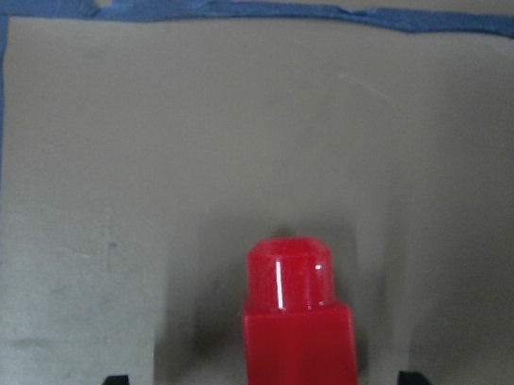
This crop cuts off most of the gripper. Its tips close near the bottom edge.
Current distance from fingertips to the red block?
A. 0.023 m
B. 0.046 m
B.

